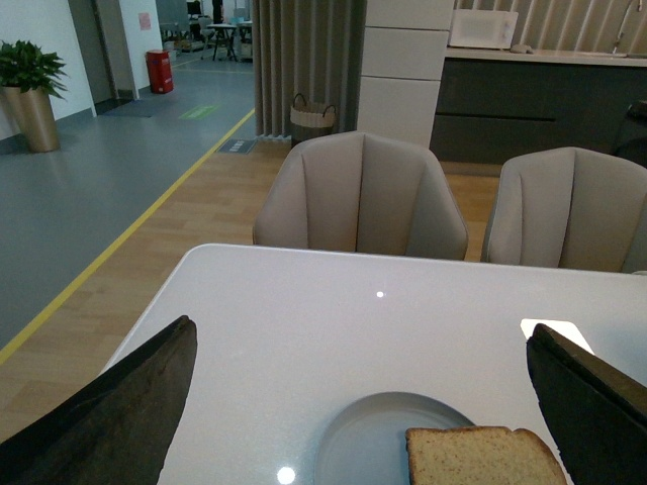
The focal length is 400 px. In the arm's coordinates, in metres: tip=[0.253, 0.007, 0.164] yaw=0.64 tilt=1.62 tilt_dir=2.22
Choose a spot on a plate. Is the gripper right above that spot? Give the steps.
Plate: at (369, 445)
Spot straight below the gripper: below the picture
Error right in the picture ≈ 0.054 m
Error up in the picture ≈ 0.215 m
Picture right, in the arm's axes = (cos(yaw), sin(yaw)) = (cos(0.64), sin(0.64)) = (0.802, 0.597)
Picture up, in the arm's axes = (-sin(yaw), cos(yaw)) = (-0.597, 0.802)
Move = error right × picture right + error up × picture up = 0.054 × (0.802, 0.597) + 0.215 × (-0.597, 0.802) = (-0.085, 0.205) m
New position = tip + move = (0.253, 0.007) + (-0.085, 0.205) = (0.168, 0.212) m
Distance to move = √((-0.085)² + 0.205²) = 0.222 m
Lined up (within 0.02 m)? 0.222 ≥ 0.02, so no
